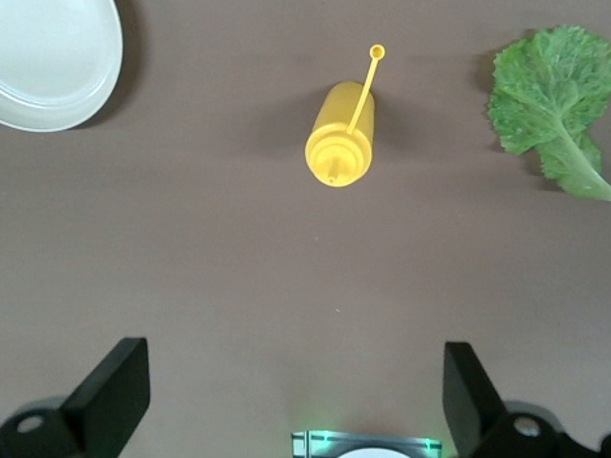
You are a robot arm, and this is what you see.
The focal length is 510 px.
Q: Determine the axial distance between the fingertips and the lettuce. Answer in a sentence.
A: The fingertips would come level with the lettuce after a forward move of 29.2 centimetres.
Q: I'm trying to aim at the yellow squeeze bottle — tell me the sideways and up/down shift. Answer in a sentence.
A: Aligning the claw with the yellow squeeze bottle in the tool frame takes 1.5 centimetres to the right and 5.3 centimetres up.
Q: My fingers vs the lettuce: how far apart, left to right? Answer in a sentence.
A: The TCP must translate sideways to align with the lettuce, by 20.9 centimetres to the right.
